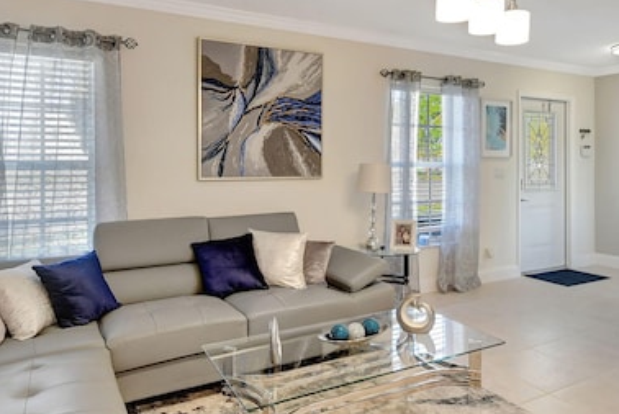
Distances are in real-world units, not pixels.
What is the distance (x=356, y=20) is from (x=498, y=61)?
210cm

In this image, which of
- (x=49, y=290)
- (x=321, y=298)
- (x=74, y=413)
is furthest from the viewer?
(x=321, y=298)

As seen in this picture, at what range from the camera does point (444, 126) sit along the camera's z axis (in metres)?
4.84

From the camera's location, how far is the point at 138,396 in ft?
8.54

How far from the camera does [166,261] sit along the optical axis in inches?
128

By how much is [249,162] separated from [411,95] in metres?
1.79

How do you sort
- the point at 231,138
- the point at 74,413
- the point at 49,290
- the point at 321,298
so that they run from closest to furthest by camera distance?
the point at 74,413 < the point at 49,290 < the point at 321,298 < the point at 231,138

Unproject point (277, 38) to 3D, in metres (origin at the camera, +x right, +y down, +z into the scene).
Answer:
(-0.27, -1.43, 3.87)

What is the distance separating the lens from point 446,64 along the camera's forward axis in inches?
189

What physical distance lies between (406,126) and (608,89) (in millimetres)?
3212

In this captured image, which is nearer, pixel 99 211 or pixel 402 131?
pixel 99 211

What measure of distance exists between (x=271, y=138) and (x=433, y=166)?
1.84 meters

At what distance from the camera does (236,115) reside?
12.3 ft

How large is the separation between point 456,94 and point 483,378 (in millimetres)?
2840

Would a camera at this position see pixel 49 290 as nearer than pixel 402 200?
Yes

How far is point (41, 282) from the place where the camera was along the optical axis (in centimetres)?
265

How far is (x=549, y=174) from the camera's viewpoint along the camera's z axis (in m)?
5.84

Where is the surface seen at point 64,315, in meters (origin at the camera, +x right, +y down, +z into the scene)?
(-1.30, 0.56, 2.61)

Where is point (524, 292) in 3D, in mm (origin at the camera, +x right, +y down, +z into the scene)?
(2171, 830, 4924)

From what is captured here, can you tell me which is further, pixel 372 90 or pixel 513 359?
pixel 372 90

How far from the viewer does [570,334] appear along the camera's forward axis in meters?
3.76

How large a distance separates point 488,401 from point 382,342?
0.72m

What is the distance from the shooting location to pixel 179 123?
3.55 meters
